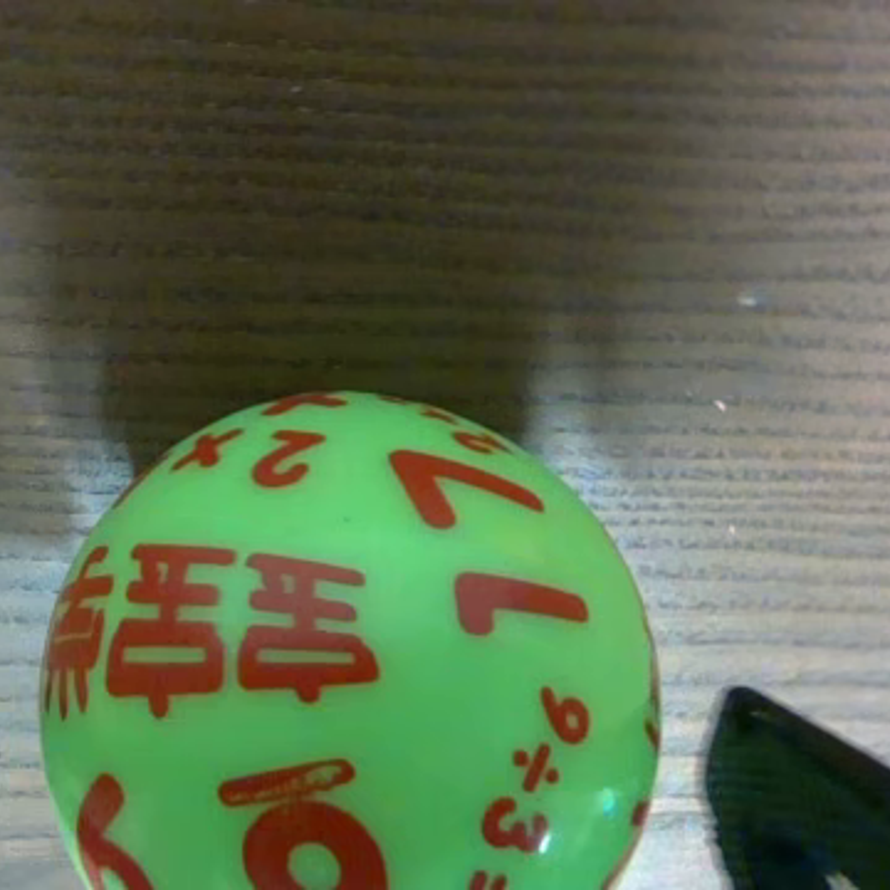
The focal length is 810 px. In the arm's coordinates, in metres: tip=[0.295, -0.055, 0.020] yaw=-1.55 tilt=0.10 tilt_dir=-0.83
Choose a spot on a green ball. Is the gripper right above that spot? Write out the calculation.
Green ball: pixel (352, 644)
Spot straight below the gripper: (311, 580)
Gap right in the image ≈ 0.000 m
Gap up in the image ≈ 0.029 m, ignoring height (the point only appears below the landing spot because of the viewpoint)
Image right, in the arm's axes = (cos(yaw), sin(yaw)) = (cos(-1.55), sin(-1.55)) = (0.021, -1.000)
Image up, in the arm's axes = (-sin(yaw), cos(yaw)) = (1.000, 0.021)
Move = gap right × image right + gap up × image up = 0.000 × (0.021, -1.000) + 0.029 × (1.000, 0.021) = (0.029, 0.001) m
Target = tip + move = (0.295, -0.055) + (0.029, 0.001) = (0.324, -0.054) m
Distance to move = √(0.029² + 0.001²) = 0.029 m
Lined up (within 0.02 m)? 0.029 ≥ 0.02, so no
